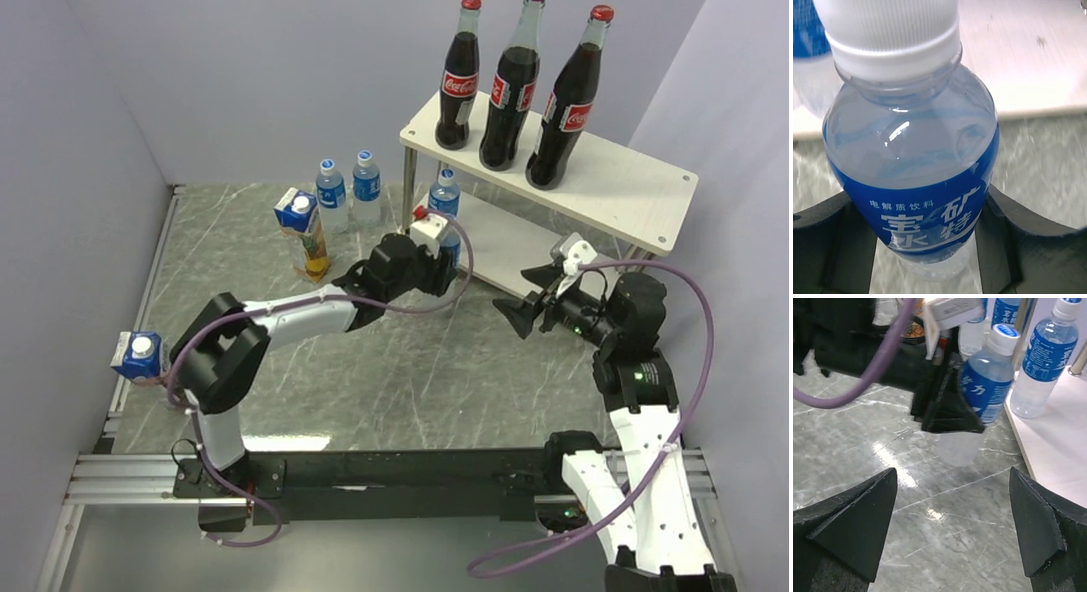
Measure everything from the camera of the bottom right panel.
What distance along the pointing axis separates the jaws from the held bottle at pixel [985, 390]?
About 0.142 m along the axis.

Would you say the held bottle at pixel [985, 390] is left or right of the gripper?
Right, judging by the image.

